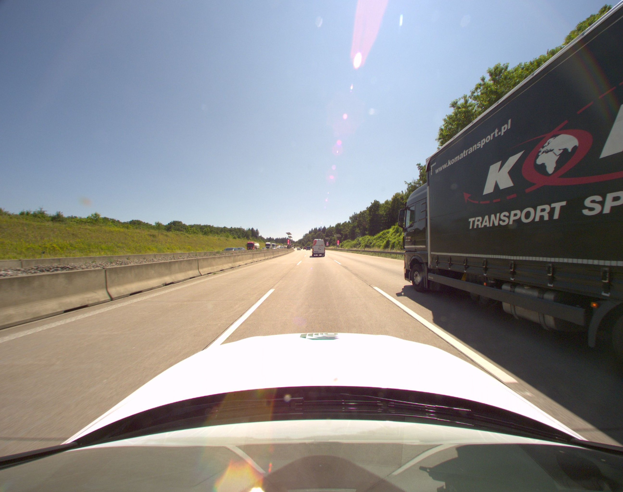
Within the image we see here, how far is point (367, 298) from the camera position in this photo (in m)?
6.71

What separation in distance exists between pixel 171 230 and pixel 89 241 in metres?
32.2

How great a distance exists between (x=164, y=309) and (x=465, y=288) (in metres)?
7.29

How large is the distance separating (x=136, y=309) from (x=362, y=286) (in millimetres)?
6983

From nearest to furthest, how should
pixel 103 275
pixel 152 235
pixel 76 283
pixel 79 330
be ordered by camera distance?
1. pixel 79 330
2. pixel 76 283
3. pixel 103 275
4. pixel 152 235

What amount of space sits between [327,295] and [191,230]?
267 ft

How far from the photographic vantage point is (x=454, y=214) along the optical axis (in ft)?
17.7

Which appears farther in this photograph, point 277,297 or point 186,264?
point 186,264

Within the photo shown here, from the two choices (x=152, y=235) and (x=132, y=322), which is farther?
(x=152, y=235)

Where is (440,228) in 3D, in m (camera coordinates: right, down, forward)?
(3.36, -0.44, 6.26)

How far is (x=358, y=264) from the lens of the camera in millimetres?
18998

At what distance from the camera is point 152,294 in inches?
316

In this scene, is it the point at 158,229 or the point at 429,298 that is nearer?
the point at 429,298

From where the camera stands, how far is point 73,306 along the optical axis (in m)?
6.11

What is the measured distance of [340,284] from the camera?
9.37 meters

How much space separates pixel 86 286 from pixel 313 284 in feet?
23.1

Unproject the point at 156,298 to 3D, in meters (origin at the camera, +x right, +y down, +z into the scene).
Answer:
(-5.14, 1.70, 7.54)

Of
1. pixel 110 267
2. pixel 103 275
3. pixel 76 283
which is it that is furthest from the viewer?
pixel 110 267

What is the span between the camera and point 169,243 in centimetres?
5301

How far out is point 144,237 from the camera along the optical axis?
1844 inches

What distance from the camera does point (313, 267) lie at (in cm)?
1755

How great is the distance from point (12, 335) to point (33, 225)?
3907cm

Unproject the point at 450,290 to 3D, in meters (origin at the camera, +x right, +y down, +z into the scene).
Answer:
(3.36, 1.12, 5.83)
